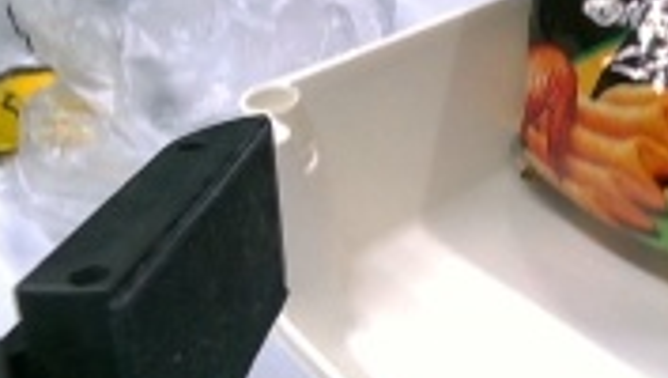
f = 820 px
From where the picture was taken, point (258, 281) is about 9.4 centimetres away.
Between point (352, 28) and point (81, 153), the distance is 13.3 centimetres.
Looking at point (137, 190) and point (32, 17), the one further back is point (32, 17).
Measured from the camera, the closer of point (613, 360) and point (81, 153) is point (613, 360).
